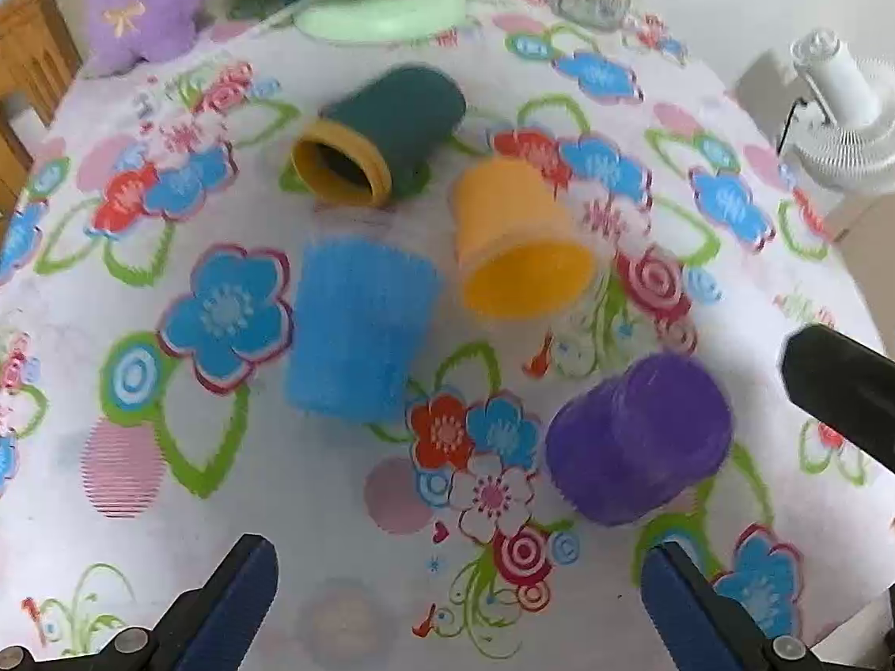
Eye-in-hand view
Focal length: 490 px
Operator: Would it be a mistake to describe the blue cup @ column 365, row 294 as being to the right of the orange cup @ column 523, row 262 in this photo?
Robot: yes
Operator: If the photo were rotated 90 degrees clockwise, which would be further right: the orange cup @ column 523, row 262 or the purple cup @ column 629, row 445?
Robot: the orange cup
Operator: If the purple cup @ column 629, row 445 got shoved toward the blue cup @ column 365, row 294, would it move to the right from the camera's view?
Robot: no
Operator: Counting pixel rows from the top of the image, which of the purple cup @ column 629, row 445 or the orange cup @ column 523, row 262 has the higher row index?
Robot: the purple cup
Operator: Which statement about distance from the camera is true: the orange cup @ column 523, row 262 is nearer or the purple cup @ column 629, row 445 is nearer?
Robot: the purple cup is nearer
